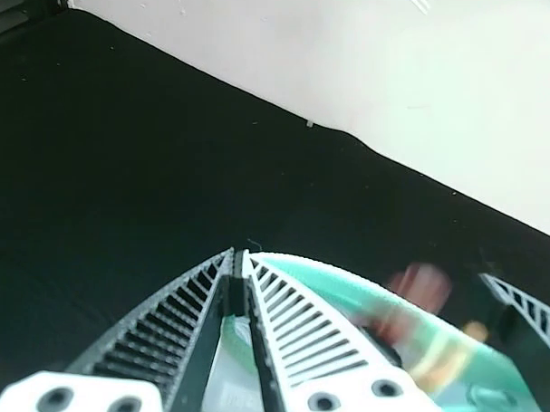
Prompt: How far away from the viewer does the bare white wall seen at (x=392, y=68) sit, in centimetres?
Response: 40.4 cm

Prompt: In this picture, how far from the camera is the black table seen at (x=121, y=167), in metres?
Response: 0.410 m

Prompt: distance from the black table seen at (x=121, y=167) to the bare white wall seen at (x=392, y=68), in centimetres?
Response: 28.5 cm

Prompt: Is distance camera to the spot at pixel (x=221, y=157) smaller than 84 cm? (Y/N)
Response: Y

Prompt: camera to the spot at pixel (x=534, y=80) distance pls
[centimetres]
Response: 35.4 cm

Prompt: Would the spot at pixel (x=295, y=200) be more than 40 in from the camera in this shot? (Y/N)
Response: N

